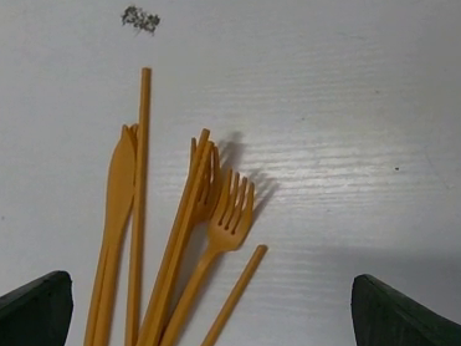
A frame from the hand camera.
jaw tips to the knife @ column 116, row 194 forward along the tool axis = 130 millimeters
gripper lateral delta to the knife @ column 116, row 194 = 66 millimeters left
